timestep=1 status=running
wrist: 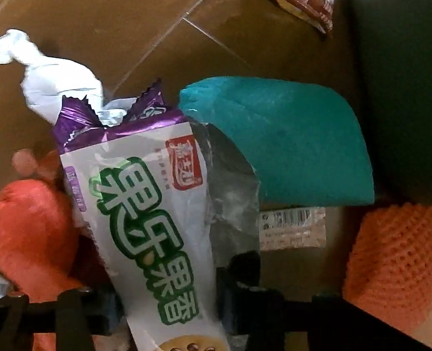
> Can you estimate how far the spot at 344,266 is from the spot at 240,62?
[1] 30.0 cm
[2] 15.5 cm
[2] 15.5 cm
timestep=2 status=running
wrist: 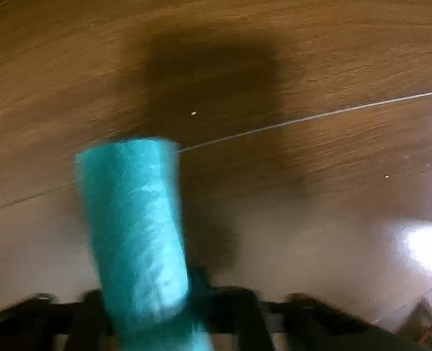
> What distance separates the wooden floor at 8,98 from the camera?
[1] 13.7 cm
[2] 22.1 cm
[1] 13.7 cm
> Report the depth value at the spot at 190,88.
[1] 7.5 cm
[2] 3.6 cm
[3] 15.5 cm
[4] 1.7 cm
[3] 15.5 cm
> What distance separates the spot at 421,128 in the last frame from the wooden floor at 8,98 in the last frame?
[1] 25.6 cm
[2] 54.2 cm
[1] 25.6 cm
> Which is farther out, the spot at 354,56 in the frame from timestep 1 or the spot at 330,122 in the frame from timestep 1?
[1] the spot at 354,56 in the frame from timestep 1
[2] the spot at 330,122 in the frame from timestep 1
[1] the spot at 354,56 in the frame from timestep 1
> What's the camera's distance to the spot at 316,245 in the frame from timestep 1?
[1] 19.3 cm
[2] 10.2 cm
[1] 19.3 cm
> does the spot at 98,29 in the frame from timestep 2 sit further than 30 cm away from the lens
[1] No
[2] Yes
[1] No
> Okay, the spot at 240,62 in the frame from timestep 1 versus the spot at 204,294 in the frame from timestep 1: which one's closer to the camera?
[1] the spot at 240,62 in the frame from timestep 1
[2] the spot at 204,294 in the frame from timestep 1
[2] the spot at 204,294 in the frame from timestep 1
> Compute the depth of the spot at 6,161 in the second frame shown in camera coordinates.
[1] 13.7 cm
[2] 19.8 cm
[1] 13.7 cm
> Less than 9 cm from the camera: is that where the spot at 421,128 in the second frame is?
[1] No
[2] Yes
[1] No
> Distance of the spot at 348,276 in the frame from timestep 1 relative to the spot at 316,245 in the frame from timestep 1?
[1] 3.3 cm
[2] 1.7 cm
[1] 3.3 cm
